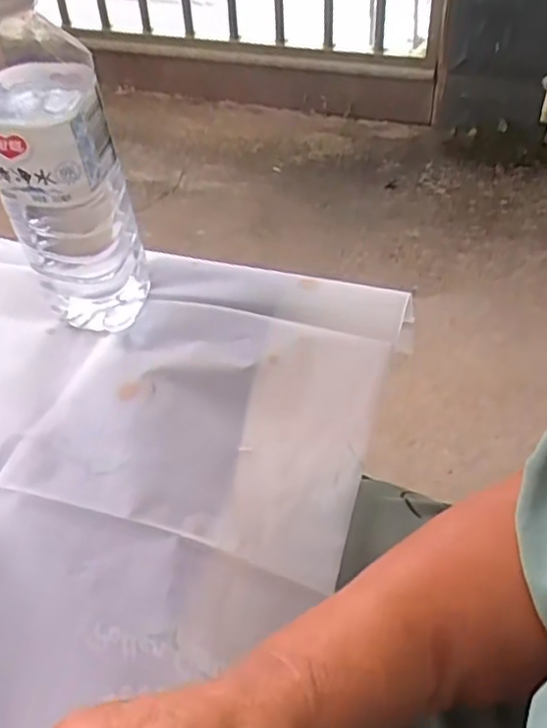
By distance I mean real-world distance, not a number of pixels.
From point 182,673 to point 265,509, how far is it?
9.1 centimetres

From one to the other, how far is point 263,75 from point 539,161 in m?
0.684

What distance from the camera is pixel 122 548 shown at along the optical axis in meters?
0.332

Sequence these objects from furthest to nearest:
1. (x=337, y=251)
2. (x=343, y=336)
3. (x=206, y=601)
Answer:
(x=337, y=251) → (x=343, y=336) → (x=206, y=601)

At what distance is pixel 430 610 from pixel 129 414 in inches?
7.54

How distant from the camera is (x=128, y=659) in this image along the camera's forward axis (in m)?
0.301

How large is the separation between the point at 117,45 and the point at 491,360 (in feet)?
4.244

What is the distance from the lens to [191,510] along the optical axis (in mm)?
350

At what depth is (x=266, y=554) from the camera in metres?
0.344

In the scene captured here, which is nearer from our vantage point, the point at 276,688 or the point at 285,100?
the point at 276,688

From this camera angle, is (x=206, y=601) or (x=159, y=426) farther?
(x=159, y=426)

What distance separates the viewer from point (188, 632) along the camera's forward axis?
1.019 feet

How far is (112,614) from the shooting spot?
1.027 feet

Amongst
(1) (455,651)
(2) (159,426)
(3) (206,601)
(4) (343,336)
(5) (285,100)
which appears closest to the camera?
(1) (455,651)

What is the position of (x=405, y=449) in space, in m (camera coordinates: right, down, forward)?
(0.185, 0.120, 0.990)

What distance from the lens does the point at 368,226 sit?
139.3 cm

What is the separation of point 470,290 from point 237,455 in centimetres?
97.1

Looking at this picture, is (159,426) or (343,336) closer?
(159,426)

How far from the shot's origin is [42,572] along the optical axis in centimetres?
33.0

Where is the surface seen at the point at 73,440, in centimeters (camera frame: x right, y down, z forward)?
(-10.8, 4.1, 38.3)

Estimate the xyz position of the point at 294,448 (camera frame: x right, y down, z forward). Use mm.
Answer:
(12, 47, 393)

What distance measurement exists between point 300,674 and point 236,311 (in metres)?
0.244

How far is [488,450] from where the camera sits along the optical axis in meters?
0.983
